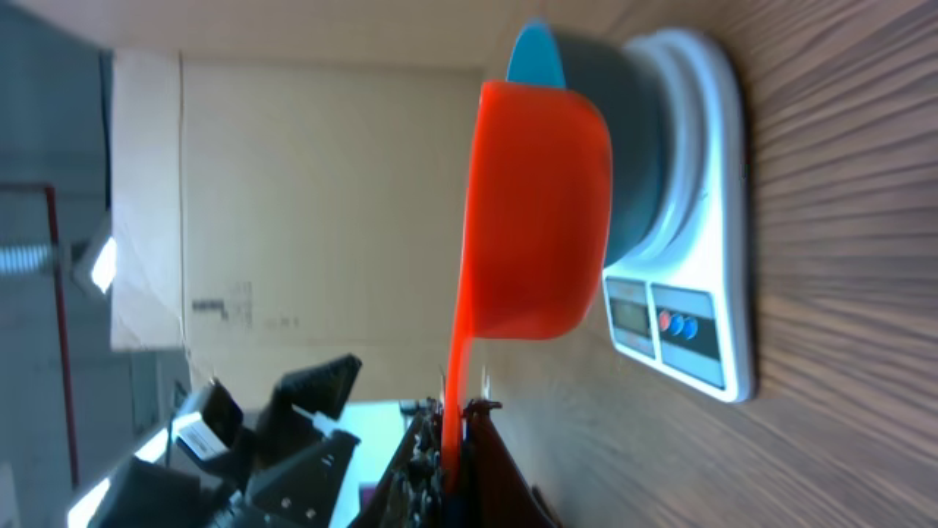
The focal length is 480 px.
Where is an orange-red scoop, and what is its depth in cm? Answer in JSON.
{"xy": [535, 232], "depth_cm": 8.7}
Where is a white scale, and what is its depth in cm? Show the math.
Pixel: (676, 286)
Endpoints: (666, 30), (680, 380)
Apparent span = sqrt((680 - 666)^2 + (380 - 30)^2) = 350 px
Real span: about 21.4 cm
Distance from the camera = focal length * real span / apparent span = 480 * 21.4 / 350 = 29.3 cm
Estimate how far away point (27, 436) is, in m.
2.778
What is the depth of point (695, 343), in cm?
28.0
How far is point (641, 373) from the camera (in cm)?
38.2
